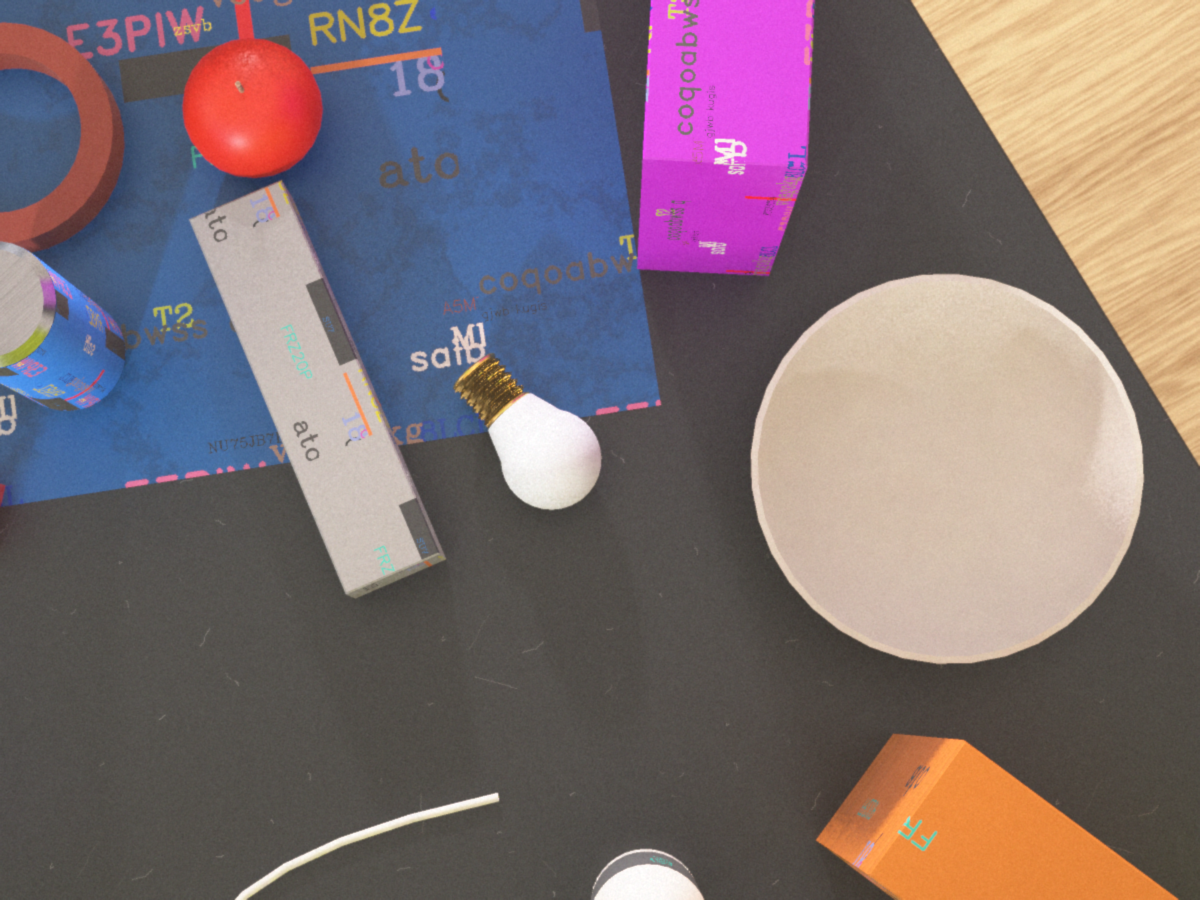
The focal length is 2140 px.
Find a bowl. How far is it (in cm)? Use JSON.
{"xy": [947, 468], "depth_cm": 99.2}
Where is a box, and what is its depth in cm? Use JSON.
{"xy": [317, 390], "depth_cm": 96.6}
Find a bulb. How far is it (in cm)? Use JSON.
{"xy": [532, 437], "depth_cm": 95.6}
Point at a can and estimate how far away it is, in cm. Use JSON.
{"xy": [54, 336], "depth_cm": 88.4}
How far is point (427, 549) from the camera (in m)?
0.957
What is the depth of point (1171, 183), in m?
1.964
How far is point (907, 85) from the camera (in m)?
1.018
